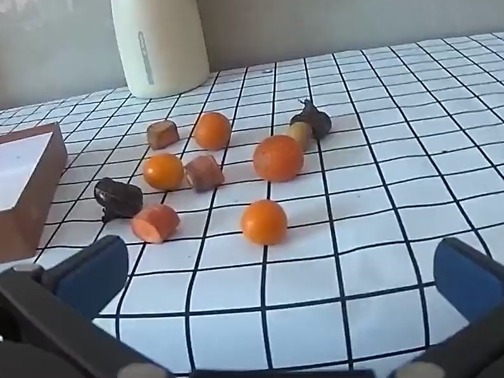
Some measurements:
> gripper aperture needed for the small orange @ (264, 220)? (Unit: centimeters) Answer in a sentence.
In reality, the small orange @ (264, 220) is 3 centimetres wide.
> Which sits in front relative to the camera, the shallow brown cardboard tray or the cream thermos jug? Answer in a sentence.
For the shallow brown cardboard tray versus the cream thermos jug, closer to the camera is the shallow brown cardboard tray.
